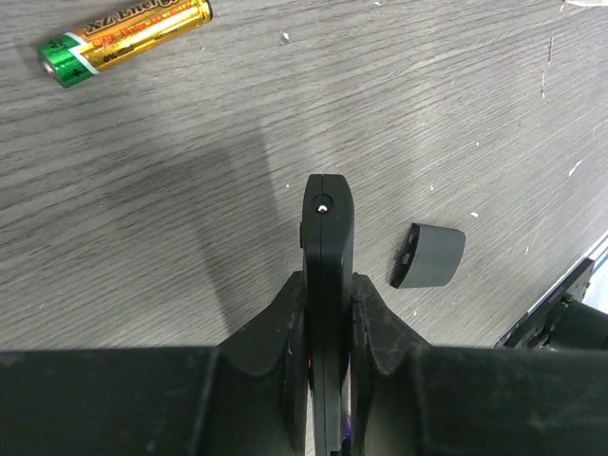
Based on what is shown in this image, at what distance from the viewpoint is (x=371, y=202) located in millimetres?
196

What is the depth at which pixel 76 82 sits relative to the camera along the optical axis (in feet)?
0.333

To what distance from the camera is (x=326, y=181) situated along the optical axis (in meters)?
0.107

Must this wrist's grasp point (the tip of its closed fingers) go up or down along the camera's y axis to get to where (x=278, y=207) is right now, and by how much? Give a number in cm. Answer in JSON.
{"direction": "up", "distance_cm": 2.7}

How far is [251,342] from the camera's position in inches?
3.27

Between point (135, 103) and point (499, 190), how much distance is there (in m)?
0.241

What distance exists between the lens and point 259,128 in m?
0.144

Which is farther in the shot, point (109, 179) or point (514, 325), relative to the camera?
point (514, 325)

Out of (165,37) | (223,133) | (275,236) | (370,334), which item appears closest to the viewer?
(370,334)

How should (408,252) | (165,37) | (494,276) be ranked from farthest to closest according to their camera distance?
1. (494,276)
2. (408,252)
3. (165,37)

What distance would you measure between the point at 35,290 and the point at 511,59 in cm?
25.0

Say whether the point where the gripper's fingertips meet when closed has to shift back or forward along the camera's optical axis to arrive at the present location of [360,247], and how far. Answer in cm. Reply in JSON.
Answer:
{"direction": "forward", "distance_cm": 5.3}

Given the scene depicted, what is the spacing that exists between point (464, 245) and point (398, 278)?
0.191ft

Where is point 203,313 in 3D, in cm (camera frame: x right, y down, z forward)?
(-3.8, 3.3, 15.8)

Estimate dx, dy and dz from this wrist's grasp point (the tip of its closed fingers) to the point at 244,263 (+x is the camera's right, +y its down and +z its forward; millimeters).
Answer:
(-31, -5, 13)

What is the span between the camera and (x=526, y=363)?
0.032 m

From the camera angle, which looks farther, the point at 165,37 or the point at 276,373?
the point at 165,37

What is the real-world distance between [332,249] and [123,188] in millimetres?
67

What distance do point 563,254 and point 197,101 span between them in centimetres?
43.8

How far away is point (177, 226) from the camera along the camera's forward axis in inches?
5.47

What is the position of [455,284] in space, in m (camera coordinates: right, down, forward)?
(0.108, 0.040, 0.284)

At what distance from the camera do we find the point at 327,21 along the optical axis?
14.5 centimetres

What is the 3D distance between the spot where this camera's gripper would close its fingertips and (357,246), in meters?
0.055

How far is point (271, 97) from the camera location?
143mm

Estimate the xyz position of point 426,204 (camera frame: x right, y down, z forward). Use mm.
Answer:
(68, -13, 225)

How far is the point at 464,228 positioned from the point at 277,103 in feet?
0.558

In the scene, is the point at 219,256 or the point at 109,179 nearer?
the point at 109,179
